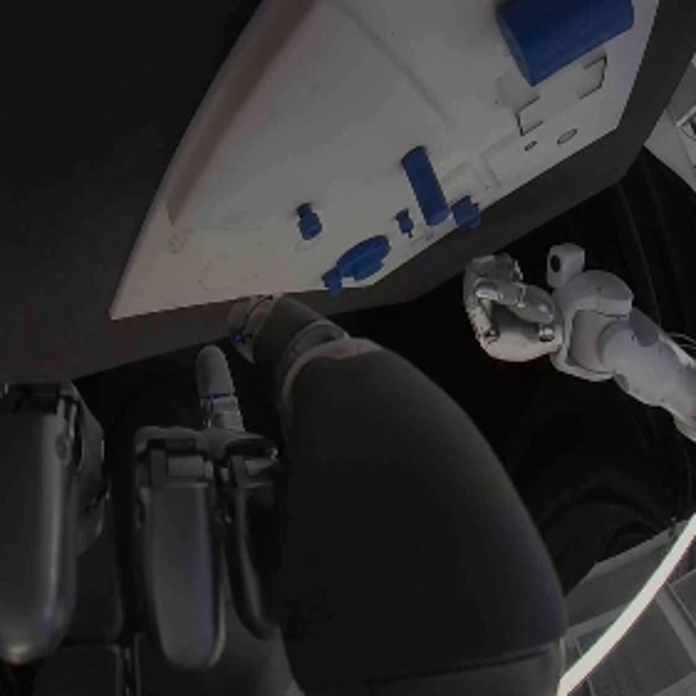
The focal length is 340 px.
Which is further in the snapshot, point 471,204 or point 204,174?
point 471,204

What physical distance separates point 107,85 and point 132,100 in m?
0.01

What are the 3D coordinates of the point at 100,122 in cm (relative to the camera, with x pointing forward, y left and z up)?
(9.2, 8.7, 7.0)

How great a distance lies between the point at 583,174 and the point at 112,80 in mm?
596

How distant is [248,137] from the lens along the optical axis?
11.4 centimetres

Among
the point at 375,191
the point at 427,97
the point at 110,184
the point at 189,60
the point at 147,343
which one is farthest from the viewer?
the point at 147,343

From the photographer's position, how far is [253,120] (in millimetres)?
108

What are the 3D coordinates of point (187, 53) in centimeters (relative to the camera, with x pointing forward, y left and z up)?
(9.2, 5.2, 8.4)

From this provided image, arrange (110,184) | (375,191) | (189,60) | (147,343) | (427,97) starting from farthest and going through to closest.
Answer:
1. (147,343)
2. (375,191)
3. (427,97)
4. (110,184)
5. (189,60)

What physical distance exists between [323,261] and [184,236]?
0.16 meters

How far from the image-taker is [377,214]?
0.26 meters

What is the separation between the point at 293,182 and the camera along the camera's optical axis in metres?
0.16

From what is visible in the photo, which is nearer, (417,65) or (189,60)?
(189,60)

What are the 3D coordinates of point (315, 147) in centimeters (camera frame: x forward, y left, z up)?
(14.1, 1.3, 7.2)

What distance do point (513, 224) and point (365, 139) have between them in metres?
0.50

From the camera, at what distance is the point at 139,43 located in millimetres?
79

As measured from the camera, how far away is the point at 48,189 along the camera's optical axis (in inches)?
3.77

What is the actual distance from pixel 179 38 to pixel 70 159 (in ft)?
0.19

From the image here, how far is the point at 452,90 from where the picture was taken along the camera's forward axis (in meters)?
0.17

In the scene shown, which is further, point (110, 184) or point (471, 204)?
point (471, 204)

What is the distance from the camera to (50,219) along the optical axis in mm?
107

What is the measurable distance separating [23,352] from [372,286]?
0.44 m

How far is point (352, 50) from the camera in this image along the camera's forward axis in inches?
4.03
